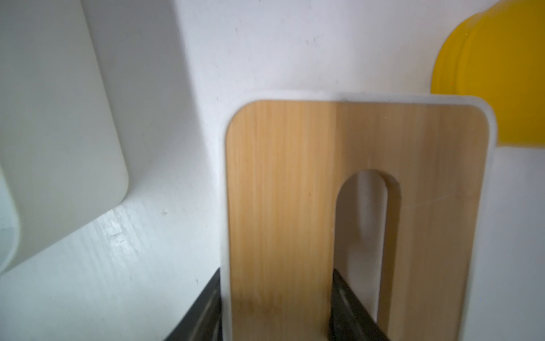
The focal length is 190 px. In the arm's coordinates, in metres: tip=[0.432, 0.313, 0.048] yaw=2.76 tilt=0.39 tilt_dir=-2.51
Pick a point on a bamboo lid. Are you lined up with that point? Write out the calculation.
Bamboo lid: pixel (280, 192)
Where the gripper would land: (274, 278)
Gap right in the picture ≈ -0.003 m
Gap up in the picture ≈ 0.046 m
Picture right, in the arm's axes = (cos(yaw), sin(yaw)) = (cos(2.76), sin(2.76)) = (-0.928, 0.372)
Picture up, in the arm's axes = (-sin(yaw), cos(yaw)) = (-0.372, -0.928)
Move = gap right * picture right + gap up * picture up = -0.003 * (-0.928, 0.372) + 0.046 * (-0.372, -0.928) = (-0.014, -0.044) m
Goal = tip + move = (0.432, 0.313) + (-0.014, -0.044) = (0.418, 0.269) m
Length of the move = sqrt((-0.014)^2 + (-0.044)^2) = 0.046 m
Lined up (within 0.02 m)? 0.046 >= 0.02, so no
